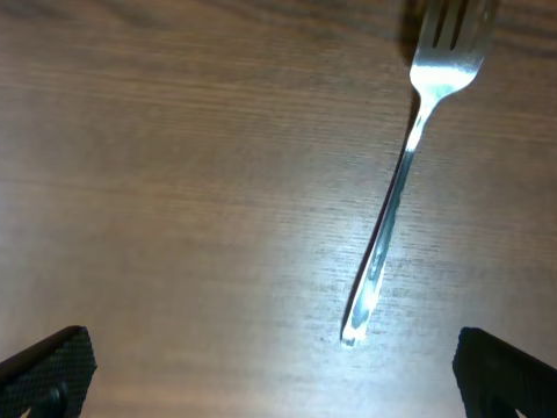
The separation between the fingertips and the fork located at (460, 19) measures 13.6 cm.
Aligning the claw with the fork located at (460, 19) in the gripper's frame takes 7.1 cm right and 7.7 cm up.
